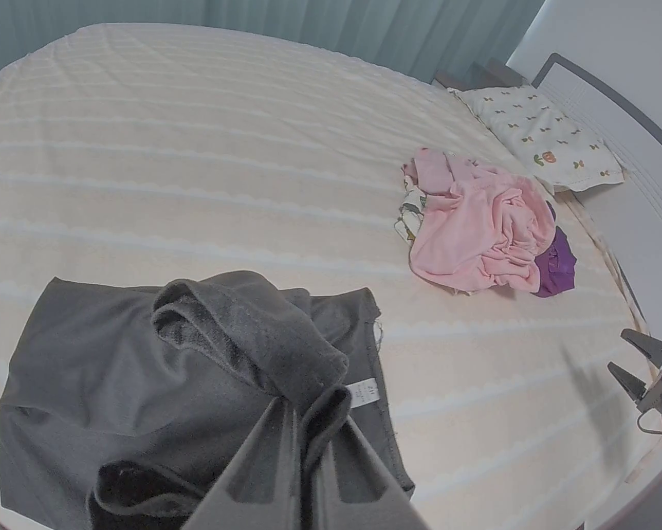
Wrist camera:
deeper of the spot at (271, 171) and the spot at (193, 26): spot at (193, 26)
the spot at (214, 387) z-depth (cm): 15.7
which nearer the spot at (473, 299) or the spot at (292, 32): spot at (473, 299)
